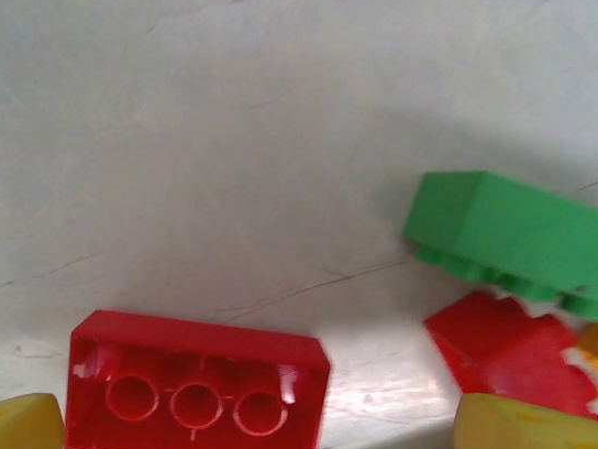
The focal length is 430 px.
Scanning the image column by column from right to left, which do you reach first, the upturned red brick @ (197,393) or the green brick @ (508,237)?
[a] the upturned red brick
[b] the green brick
b
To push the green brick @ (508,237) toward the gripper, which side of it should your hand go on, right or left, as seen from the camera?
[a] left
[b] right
b
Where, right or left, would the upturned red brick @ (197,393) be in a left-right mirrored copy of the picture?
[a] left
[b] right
b
